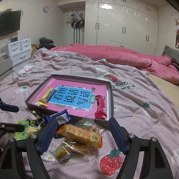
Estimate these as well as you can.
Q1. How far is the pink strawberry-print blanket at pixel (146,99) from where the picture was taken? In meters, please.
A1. about 0.313 m

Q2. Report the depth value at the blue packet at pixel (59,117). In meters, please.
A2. about 0.194 m

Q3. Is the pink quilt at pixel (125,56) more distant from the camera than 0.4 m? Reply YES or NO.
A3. YES

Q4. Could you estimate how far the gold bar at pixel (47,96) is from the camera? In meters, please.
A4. about 0.279 m

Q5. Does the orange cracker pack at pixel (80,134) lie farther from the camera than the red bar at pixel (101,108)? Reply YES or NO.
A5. NO

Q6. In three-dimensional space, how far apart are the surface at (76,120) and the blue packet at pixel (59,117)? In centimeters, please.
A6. about 5.2 cm

